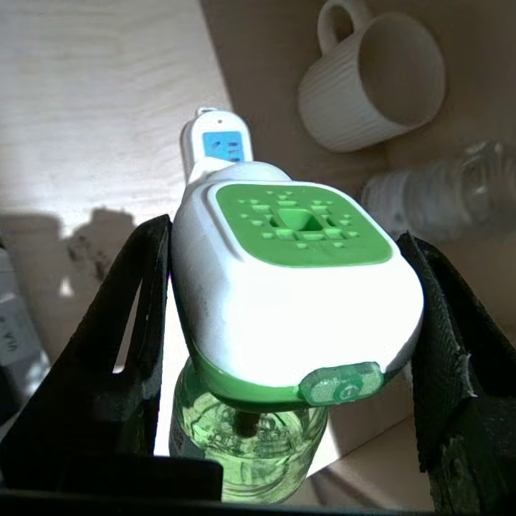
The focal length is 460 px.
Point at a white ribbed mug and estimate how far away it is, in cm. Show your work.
Position in the image: (378, 76)
Opposite edges: (311, 65), (441, 102)
Apparent span = √((441 − 311)² + (102 − 65)²) = 135 px
Physical span ≈ 11.7 cm
Depth = focal length × physical span / apparent span = 460 × 11.7 / 135 = 39.9 cm
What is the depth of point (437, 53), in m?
0.39
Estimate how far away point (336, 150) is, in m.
0.45
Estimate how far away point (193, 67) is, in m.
0.40
